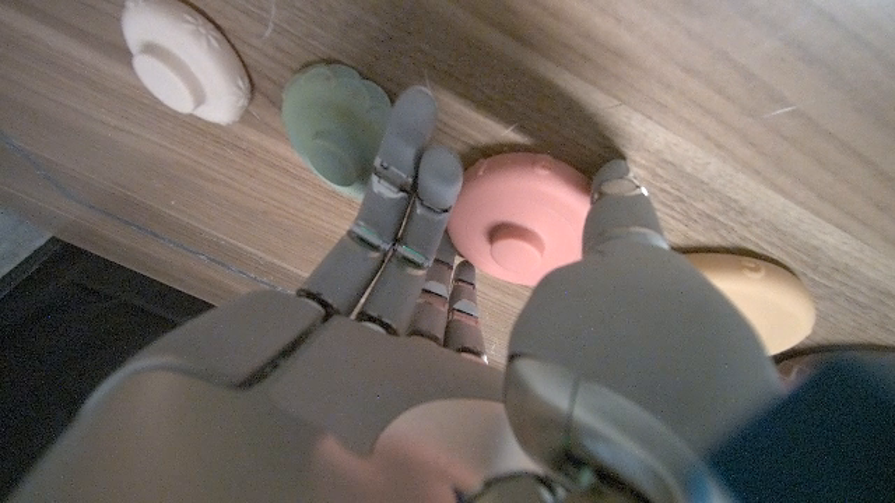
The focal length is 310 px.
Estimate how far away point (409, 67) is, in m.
0.128
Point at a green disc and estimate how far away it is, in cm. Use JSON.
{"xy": [333, 129], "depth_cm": 13.9}
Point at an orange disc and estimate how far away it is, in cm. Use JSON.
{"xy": [762, 302], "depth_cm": 14.4}
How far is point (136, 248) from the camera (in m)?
0.448
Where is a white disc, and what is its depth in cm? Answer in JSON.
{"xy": [183, 59], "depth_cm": 13.5}
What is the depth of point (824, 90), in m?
0.095
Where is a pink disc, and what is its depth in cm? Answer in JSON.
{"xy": [520, 217], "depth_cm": 13.4}
